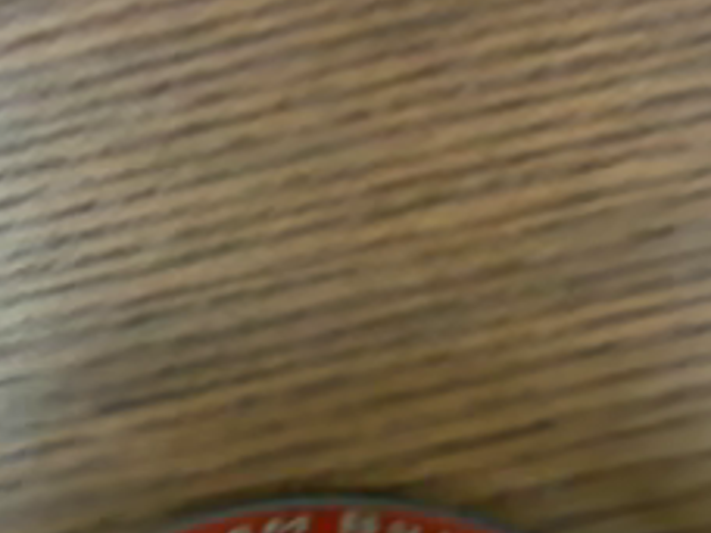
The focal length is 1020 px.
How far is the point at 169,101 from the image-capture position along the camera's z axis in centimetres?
8.6

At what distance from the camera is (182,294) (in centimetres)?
8.9

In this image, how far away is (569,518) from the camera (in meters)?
0.091

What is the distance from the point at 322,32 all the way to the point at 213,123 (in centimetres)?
1.2

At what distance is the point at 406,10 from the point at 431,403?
0.034m

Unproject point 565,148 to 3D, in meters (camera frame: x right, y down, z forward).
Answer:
(0.018, -0.010, 0.085)

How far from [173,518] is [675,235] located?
2.02 inches

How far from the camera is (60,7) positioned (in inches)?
3.34

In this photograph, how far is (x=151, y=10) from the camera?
0.278ft

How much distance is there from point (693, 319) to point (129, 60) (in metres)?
0.053

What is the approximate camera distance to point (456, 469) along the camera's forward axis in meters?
0.090

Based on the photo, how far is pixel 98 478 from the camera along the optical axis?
92 millimetres

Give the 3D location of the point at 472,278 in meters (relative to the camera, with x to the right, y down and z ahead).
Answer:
(0.010, 0.001, 0.088)

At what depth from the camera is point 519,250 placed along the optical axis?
87 millimetres

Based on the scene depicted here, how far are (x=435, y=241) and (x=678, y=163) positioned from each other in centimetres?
2.1

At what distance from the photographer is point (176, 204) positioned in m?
0.087

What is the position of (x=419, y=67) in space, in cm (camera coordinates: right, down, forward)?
(0.5, -1.6, 8.4)
